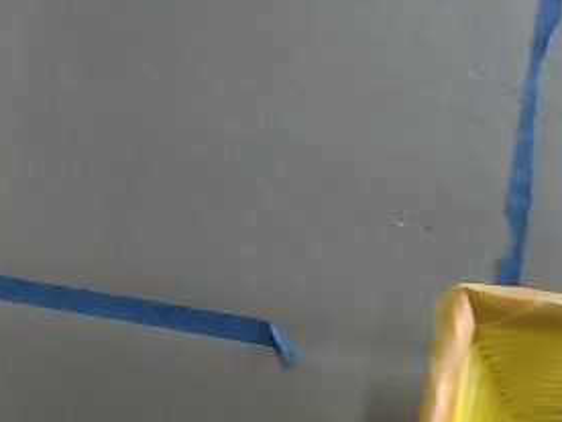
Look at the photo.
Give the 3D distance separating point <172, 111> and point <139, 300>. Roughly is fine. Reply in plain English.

The 3D distance between point <172, 111> and point <139, 300> comes to 0.08 m.

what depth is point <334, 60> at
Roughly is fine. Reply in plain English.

Measured from the camera, point <334, 60> is 0.40 m away.

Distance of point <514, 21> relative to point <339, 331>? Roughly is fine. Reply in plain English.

Taking depth into account, point <339, 331> and point <514, 21> are 0.15 m apart.

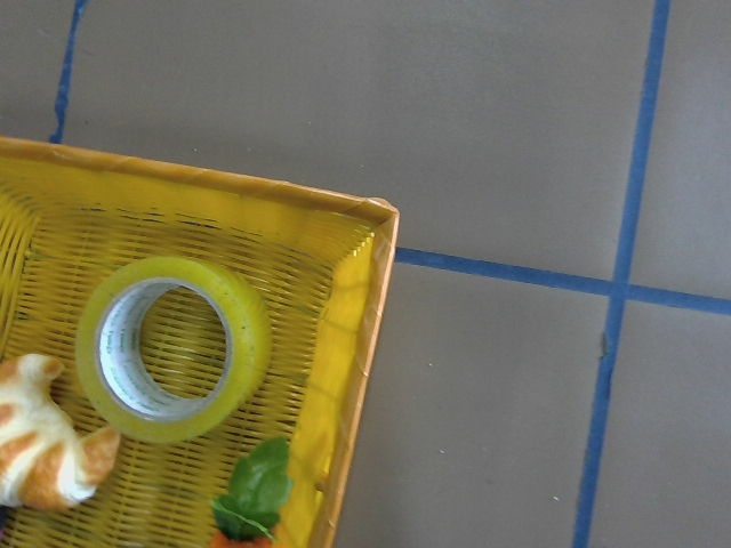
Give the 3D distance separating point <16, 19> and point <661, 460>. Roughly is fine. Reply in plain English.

The 3D distance between point <16, 19> and point <661, 460> comes to 0.55 m.

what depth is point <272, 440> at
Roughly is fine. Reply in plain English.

Measured from the camera, point <272, 440> is 0.35 m away.

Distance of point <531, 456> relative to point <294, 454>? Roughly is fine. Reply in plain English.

Taking depth into account, point <294, 454> and point <531, 456> are 0.16 m apart.

